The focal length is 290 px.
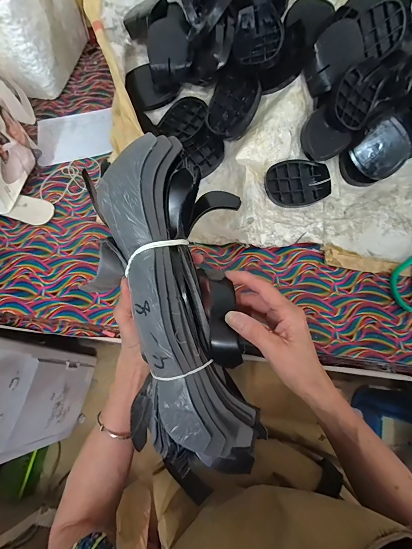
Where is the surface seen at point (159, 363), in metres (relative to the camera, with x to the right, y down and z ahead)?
(-0.046, 0.087, 0.282)

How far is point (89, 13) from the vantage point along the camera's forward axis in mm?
594

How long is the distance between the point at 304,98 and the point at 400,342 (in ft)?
1.54

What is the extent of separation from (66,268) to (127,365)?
0.25 meters

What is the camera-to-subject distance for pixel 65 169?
0.60 m

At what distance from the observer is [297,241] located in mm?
516

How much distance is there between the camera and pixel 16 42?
0.57 meters

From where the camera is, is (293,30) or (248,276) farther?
(293,30)

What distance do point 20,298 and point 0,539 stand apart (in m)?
0.74

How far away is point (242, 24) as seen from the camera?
521 millimetres

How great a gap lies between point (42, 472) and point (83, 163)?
1.08 meters

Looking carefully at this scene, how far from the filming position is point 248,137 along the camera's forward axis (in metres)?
0.55

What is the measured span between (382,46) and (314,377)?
64.8 cm

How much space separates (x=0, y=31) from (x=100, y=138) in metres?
0.24

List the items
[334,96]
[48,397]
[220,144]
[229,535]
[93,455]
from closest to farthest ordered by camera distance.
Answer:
[229,535] → [93,455] → [334,96] → [220,144] → [48,397]

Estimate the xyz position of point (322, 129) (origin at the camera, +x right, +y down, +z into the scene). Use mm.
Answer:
(219, -271, 537)

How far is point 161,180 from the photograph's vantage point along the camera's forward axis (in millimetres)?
264

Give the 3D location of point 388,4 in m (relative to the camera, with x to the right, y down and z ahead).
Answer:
(0.336, -0.497, 0.528)

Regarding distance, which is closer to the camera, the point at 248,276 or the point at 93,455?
the point at 248,276

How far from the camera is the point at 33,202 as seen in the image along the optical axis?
567 millimetres

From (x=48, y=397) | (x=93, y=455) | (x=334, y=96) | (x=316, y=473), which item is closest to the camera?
(x=93, y=455)

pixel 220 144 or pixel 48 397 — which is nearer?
pixel 220 144

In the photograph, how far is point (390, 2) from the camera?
529 mm
